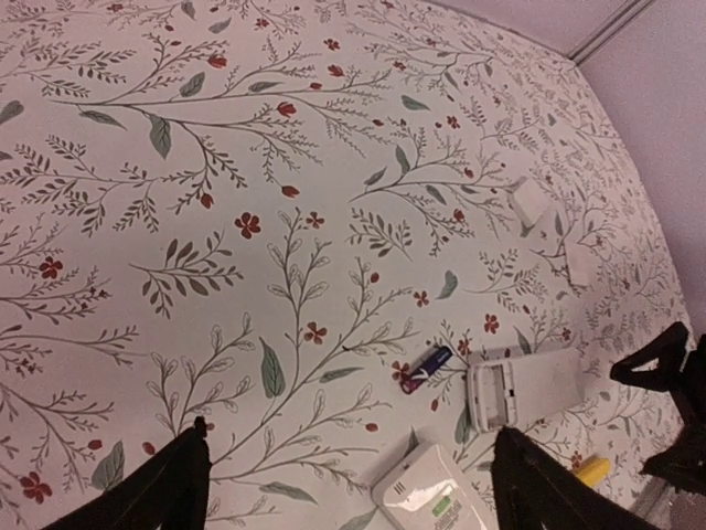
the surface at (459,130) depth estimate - 35 centimetres
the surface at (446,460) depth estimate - 21 centimetres
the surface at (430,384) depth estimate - 24 centimetres
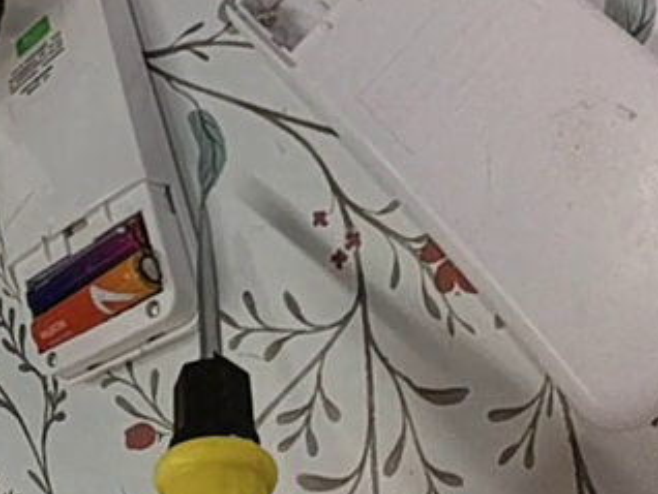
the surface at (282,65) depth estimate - 15 centimetres
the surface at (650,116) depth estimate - 11 centimetres
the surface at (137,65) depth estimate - 18 centimetres
